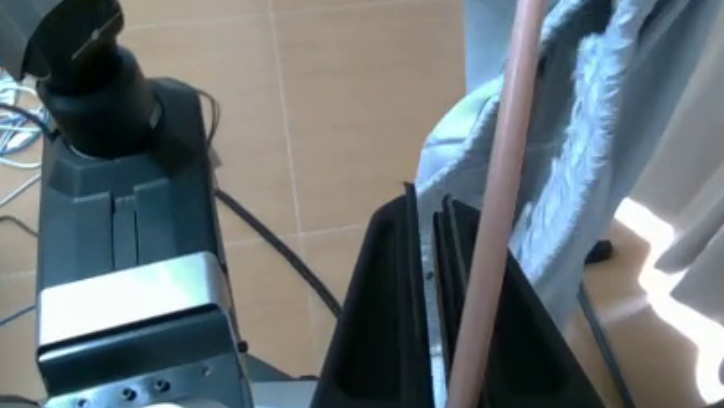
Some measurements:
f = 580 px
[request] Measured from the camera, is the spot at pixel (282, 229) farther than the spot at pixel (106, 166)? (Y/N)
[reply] Y
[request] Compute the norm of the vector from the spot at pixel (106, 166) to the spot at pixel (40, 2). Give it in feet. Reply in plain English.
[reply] Best guess: 0.5 ft.
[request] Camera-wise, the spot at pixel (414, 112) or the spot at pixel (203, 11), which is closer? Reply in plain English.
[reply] It looks like the spot at pixel (414, 112) is nearer.
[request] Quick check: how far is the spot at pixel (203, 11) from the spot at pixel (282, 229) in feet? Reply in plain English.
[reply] 2.9 ft or so.
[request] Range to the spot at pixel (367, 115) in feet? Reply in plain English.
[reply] Maybe 5.1 ft.
